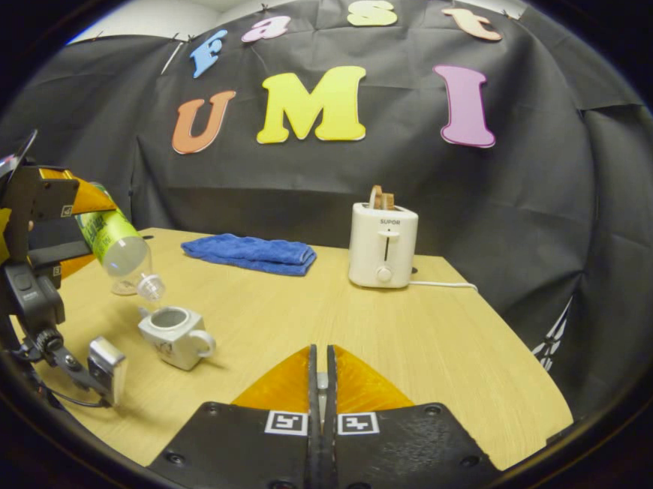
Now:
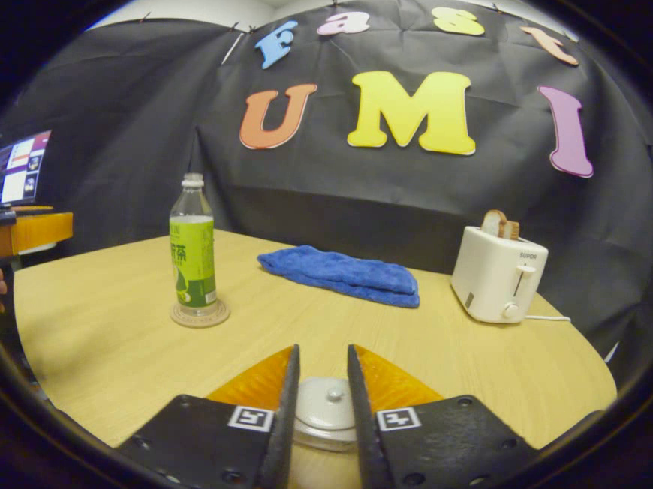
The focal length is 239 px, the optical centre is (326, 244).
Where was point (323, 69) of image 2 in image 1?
[243, 75]
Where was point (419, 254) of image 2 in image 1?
[324, 233]
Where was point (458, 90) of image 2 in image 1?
[353, 82]
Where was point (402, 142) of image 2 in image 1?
[301, 135]
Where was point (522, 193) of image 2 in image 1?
[411, 168]
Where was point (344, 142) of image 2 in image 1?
[255, 141]
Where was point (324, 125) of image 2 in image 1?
[240, 127]
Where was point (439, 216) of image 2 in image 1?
[335, 197]
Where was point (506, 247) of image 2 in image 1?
[367, 216]
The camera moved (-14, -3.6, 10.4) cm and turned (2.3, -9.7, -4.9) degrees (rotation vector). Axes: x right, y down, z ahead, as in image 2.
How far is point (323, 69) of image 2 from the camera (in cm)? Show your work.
Same point in image 1: (243, 75)
Lens distortion: too large to triangulate
Depth by eye: about 61.4 cm
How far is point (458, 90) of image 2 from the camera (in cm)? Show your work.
Same point in image 1: (353, 82)
Lens distortion: too large to triangulate
Depth by eye: about 44.3 cm
